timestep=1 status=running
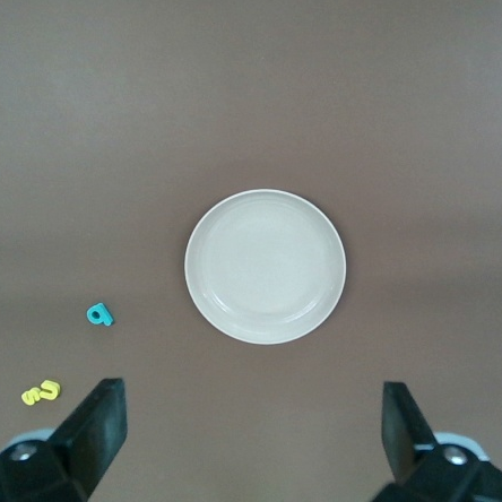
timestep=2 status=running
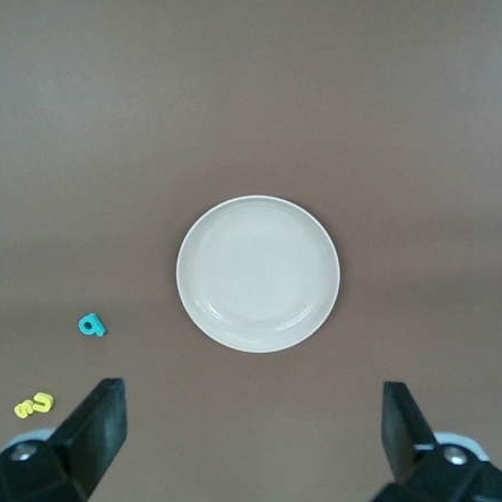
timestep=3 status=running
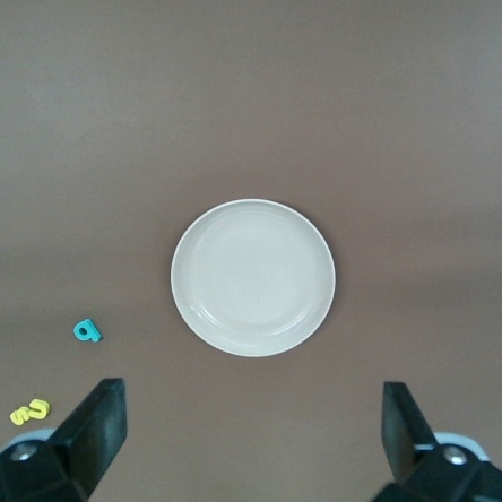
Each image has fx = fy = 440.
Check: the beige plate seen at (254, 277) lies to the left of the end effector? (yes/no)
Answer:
yes
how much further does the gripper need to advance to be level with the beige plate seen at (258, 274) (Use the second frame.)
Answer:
38.6 cm
